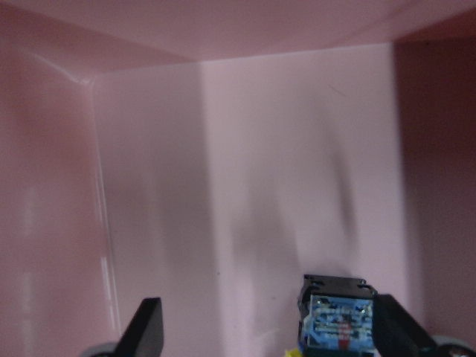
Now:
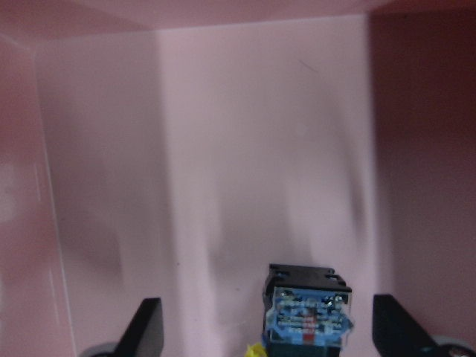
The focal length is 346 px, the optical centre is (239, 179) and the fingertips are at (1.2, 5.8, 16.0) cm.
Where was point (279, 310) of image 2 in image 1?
[316, 316]
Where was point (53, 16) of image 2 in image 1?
[110, 53]
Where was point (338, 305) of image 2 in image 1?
[371, 312]
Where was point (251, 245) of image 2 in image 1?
[286, 257]
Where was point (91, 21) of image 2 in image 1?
[142, 56]
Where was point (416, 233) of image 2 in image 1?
[443, 244]
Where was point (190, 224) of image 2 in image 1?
[229, 235]
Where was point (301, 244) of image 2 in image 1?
[334, 257]
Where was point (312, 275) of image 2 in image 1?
[345, 285]
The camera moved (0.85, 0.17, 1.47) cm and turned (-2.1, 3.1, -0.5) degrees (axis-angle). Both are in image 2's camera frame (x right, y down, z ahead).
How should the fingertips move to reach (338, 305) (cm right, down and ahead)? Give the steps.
Same point in image 1: (371, 312)
Lens distortion: small
With the camera's turn undone = (371, 312) rotated by (2.1, -3.1, 0.5) degrees = (347, 296)
Shift in x = 347 - 338 = 9 px, too small to triangulate
Depth ≈ 14.3 cm
Right of the camera = (x - centre x) * depth / focal length = (338 - 239) * 14.3 / 346 = 4.1 cm
Down from the camera = (y - centre y) * depth / focal length = (305 - 179) * 14.3 / 346 = 5.2 cm
From the fingertips = (right, down, depth) - fingertips = (4.1, 5.2, 14.3) - (1.2, 5.8, 16.0) = (2.9, -0.6, -1.7) cm
Between the fingers? maybe
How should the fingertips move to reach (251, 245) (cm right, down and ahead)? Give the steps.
Same point in image 1: (286, 257)
Lens distortion: small
With the camera's turn undone = (286, 257) rotated by (2.1, -3.1, 0.5) degrees = (266, 244)
Shift in x = 266 - 251 = 15 px
Pixels from centre = 266 - 239 = 27 px
Depth = (focal length * move right - pixels from centre * move ahead) / shift = (346 * 0.85 - 27 * 1.47) / 15 = (294.1 - 39.69) / 15 = 254.41 / 15 = 17.0 cm
Right of the camera = (x - centre x) * depth / focal length = (251 - 239) * 17.0 / 346 = 0.6 cm
Down from the camera = (y - centre y) * depth / focal length = (245 - 179) * 17.0 / 346 = 3.2 cm
From the fingertips = (right, down, depth) - fingertips = (0.6, 3.2, 17.0) - (1.2, 5.8, 16.0) = (-0.6, -2.6, 1.0) cm
Between the fingers? no
